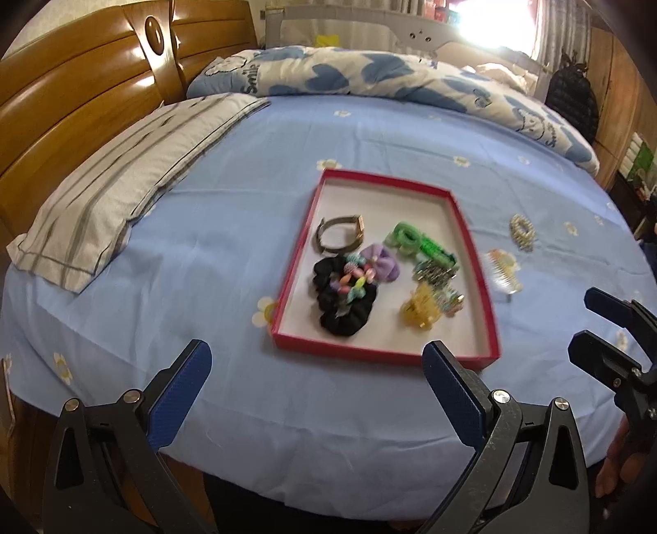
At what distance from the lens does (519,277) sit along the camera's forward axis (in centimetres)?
27.7

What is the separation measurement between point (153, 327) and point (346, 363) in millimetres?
199

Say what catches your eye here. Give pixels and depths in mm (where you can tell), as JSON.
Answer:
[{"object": "red-rimmed tray", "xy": [490, 324], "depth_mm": 210}, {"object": "black scrunchie", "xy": [340, 311], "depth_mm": 233}, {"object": "watch", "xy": [340, 234], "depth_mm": 318}, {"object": "blue sheet", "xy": [205, 229], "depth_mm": 324}, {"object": "green tie", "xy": [405, 240]}]

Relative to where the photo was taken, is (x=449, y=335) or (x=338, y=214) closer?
(x=449, y=335)

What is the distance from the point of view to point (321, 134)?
1.705 feet

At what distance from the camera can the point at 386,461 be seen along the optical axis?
155 mm

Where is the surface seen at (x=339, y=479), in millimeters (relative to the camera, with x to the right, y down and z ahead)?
(17, 164, 149)

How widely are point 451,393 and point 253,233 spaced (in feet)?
0.95

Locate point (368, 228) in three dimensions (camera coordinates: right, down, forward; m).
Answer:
(0.068, -0.056, 0.328)

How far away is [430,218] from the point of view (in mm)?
348

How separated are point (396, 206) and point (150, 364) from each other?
38.0 centimetres

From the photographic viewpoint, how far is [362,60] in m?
0.67

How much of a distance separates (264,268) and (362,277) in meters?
0.11

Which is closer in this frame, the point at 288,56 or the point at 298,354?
the point at 298,354

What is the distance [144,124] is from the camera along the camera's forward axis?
532 millimetres

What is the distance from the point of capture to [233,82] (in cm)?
66.8

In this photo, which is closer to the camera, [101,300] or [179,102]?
[101,300]

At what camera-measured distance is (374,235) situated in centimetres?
32.0
